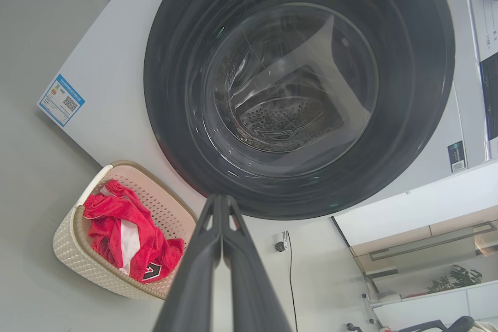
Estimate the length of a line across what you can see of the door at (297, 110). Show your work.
Actual size: about 42.0 cm
Edges: (147, 110), (443, 110)
Size in the image = 443 - 147 = 296 px
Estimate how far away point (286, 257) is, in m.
1.230
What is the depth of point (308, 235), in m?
1.800
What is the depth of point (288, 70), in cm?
36.9
